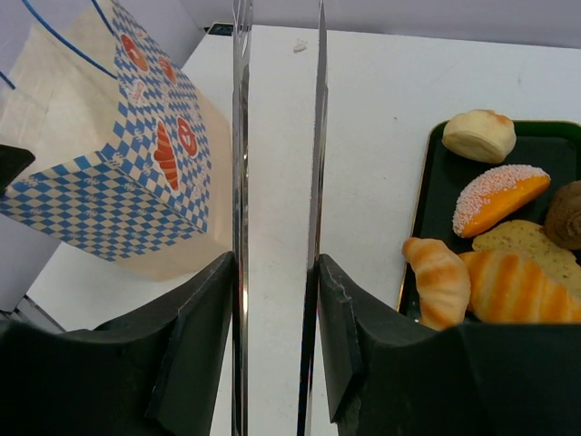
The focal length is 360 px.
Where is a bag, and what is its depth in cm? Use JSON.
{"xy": [128, 181], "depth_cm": 33.5}
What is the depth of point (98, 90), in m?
0.496
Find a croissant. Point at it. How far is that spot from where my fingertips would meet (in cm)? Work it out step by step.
Where the fingertips would meet: at (275, 263), depth ≈ 14.9 cm
Croissant: at (442, 279), depth ≈ 34.9 cm
Forward = object depth - fingertip depth = 34.9 - 14.9 = 20.0 cm
Right of the fingertips ≈ 15.6 cm
Down from the fingertips ≈ 3.9 cm
Total distance = √(forward² + right² + down²) = √(20.0² + 15.6² + 3.9²) = 25.7 cm
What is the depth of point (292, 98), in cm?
63.2
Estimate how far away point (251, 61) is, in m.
0.715
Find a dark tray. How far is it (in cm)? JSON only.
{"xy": [547, 144], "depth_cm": 44.2}
